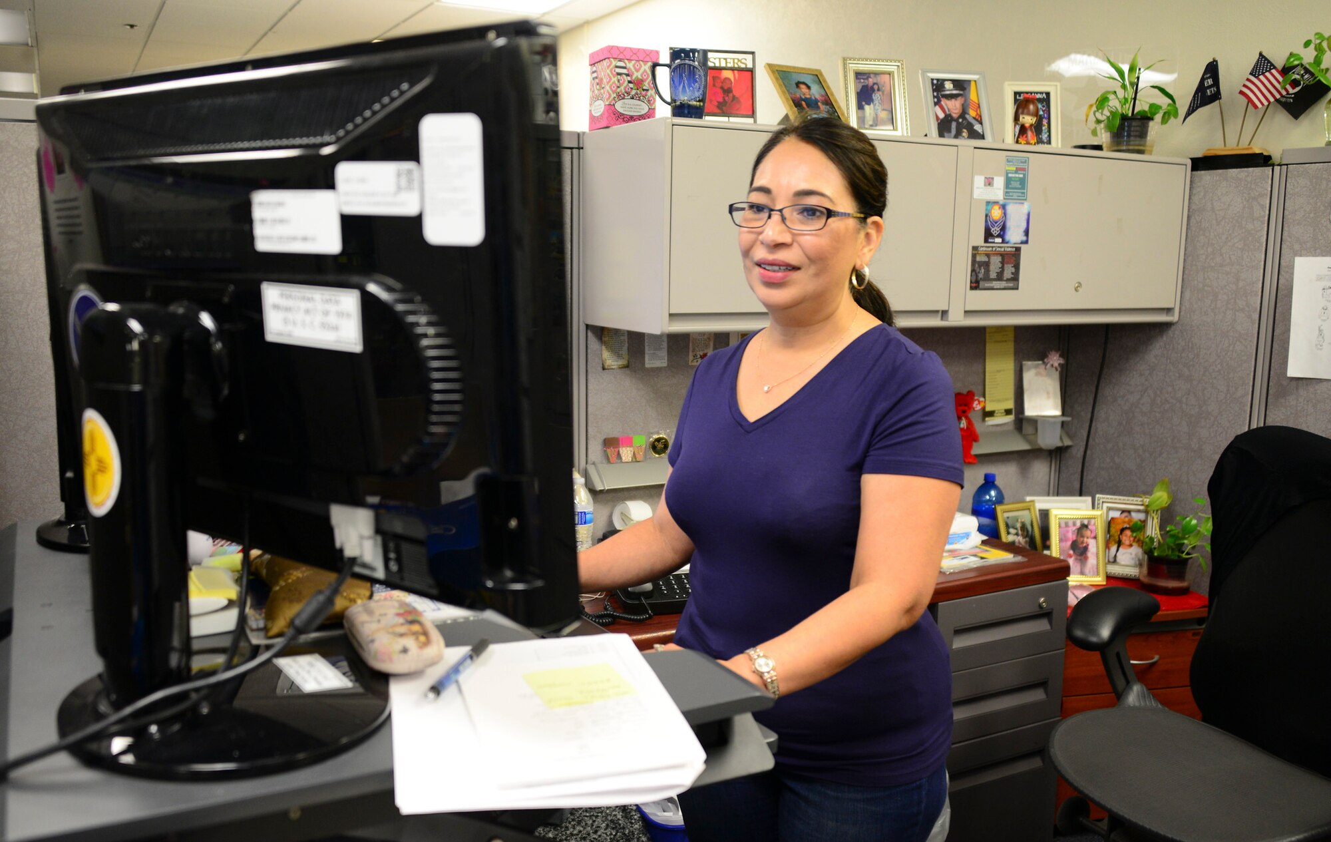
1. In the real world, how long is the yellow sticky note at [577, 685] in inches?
About 3.2 inches.
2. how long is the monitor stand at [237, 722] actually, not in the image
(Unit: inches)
About 8.8 inches.
